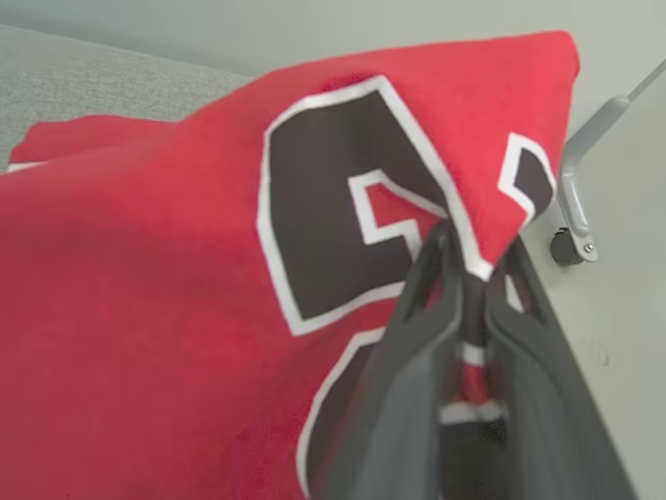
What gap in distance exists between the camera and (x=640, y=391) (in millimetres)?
866

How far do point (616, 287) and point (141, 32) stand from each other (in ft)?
2.75

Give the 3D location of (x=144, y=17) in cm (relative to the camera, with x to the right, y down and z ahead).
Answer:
(-20.2, -25.1, 64.1)

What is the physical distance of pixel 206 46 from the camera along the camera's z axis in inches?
26.75

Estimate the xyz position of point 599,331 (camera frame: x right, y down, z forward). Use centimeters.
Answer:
(44.6, 14.2, 90.8)

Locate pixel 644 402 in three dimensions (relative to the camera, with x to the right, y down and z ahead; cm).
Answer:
(49.4, 24.9, 85.6)

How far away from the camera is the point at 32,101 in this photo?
31.7cm

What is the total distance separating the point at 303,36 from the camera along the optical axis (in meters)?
0.67

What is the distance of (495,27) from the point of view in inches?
26.41

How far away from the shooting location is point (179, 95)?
355 mm

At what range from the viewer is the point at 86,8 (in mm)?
629

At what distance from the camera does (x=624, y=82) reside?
0.77 metres

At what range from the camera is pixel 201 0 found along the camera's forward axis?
2.046 feet
